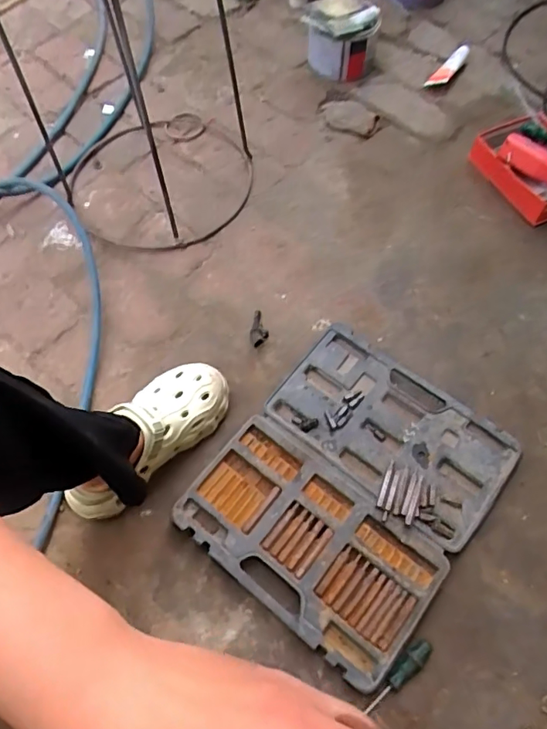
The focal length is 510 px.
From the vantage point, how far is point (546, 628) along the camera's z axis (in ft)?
2.111

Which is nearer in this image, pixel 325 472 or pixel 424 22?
pixel 325 472

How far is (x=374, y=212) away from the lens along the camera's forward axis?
955 mm

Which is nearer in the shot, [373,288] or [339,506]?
[339,506]

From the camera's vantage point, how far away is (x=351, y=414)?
0.762 meters

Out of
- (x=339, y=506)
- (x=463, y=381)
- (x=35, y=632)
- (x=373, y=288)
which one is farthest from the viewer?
(x=373, y=288)

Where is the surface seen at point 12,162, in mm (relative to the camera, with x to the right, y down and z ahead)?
(-527, -408, 1032)

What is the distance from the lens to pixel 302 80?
114.0 centimetres

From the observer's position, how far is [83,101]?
1.101 meters

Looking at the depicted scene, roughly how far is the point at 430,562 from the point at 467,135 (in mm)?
842

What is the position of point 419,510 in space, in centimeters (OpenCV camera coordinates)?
(19.6, 19.6, 68.7)

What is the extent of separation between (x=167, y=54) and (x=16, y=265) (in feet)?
2.255

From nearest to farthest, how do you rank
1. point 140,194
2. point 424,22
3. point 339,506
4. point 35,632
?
point 35,632, point 339,506, point 140,194, point 424,22

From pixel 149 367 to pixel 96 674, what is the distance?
66.1 cm

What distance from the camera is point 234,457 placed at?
73.8 cm

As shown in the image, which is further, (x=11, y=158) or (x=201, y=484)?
(x=11, y=158)

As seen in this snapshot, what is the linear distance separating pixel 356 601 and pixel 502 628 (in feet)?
0.624

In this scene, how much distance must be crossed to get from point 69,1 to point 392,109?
959mm

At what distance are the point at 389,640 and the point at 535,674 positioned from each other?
0.597 ft

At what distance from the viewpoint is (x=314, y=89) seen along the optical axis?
3.684ft

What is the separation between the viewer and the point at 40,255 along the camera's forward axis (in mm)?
918

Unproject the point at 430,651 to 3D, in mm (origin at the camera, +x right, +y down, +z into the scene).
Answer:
(194, 354, 629)

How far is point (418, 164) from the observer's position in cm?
100.3
